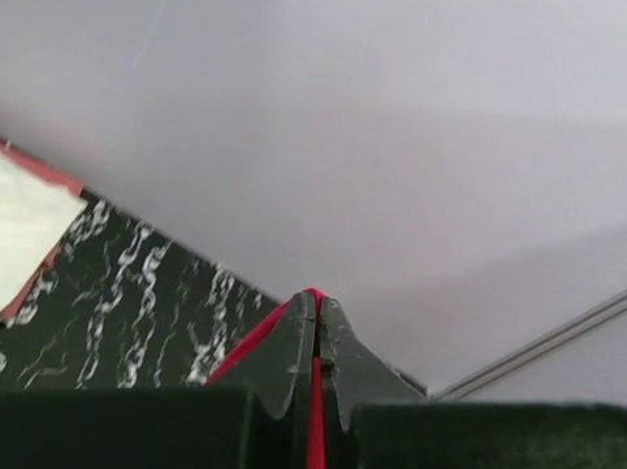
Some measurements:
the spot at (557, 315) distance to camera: 1040 mm
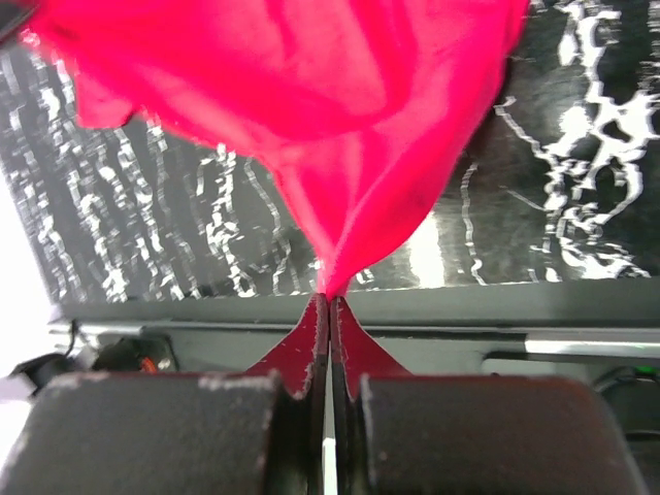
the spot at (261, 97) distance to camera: 301 mm
